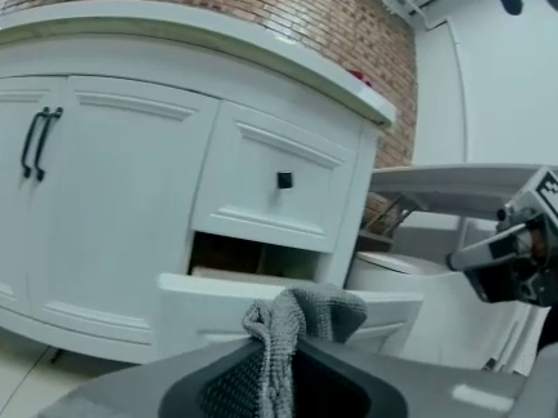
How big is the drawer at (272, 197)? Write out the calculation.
Physical size ≈ 22.3 cm
Endpoints: (265, 241), (286, 120)
Size in the image = √((286 - 265)² + (241 - 120)²) = 123 px
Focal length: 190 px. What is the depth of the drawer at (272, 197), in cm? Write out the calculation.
Distance from the camera = focal length · physical size / size in the image = 190 · 22.3 / 123 = 34.4 cm
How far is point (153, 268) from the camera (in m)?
0.295
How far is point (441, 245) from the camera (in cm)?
88.6
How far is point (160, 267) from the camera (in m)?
0.299
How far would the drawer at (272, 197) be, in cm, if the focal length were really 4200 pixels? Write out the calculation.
Distance from the camera = focal length · physical size / size in the image = 4200 · 22.3 / 123 = 761.5 cm
